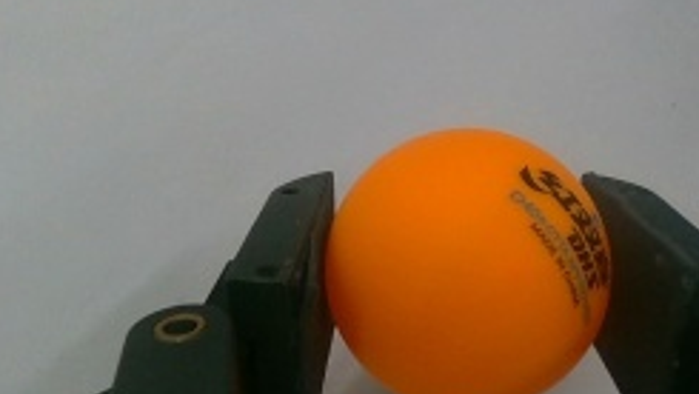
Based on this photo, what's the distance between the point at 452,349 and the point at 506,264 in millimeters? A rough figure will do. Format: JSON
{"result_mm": 12}
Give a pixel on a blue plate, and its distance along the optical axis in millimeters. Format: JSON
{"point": null, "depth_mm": null}
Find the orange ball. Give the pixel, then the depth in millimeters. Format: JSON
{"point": [466, 269], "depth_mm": 67}
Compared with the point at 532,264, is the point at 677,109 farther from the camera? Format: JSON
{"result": true}
